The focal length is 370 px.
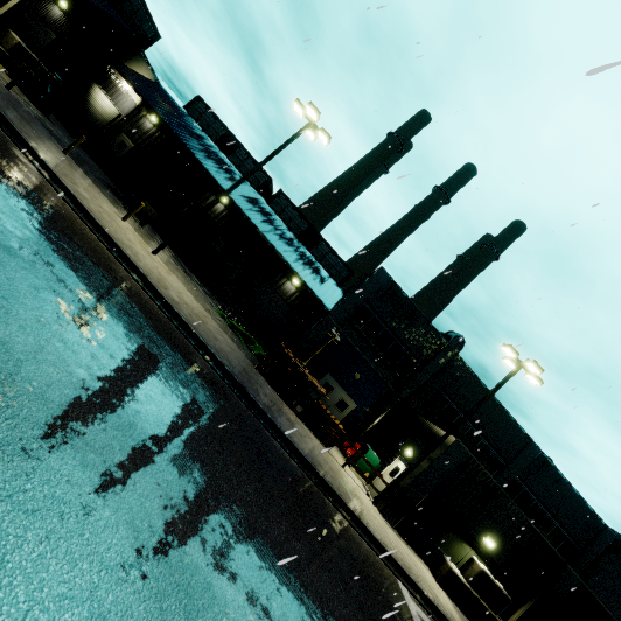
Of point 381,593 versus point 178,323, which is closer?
point 381,593

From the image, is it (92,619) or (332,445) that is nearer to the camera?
(92,619)

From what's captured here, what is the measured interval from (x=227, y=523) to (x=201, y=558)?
1.17 m

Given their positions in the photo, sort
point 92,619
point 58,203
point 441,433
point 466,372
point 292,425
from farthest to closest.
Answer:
1. point 466,372
2. point 441,433
3. point 292,425
4. point 58,203
5. point 92,619

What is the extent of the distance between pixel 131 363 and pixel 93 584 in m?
4.57

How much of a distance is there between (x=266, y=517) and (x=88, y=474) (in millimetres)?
4178

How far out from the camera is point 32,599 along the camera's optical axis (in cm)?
285

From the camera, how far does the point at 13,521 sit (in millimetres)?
3175

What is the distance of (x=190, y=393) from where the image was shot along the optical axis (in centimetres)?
892

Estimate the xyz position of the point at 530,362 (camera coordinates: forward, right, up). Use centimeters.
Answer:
(1692, 1002, -236)

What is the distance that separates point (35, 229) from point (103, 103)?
93.3 feet

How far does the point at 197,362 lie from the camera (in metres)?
11.4

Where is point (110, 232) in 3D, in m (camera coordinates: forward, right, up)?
(13.13, -6.99, 2.72)

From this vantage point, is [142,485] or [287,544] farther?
[287,544]

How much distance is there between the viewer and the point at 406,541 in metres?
17.3

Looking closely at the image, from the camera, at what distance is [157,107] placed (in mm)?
27429

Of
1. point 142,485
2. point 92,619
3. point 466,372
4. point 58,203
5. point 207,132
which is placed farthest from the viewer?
point 207,132

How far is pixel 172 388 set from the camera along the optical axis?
8228mm

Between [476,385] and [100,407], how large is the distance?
25.5 meters

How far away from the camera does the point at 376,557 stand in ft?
39.7

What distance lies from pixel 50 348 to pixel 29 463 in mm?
2250

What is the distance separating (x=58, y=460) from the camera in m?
4.07

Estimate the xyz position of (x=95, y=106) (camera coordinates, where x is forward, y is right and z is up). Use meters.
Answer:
(29.96, -17.15, 16.23)
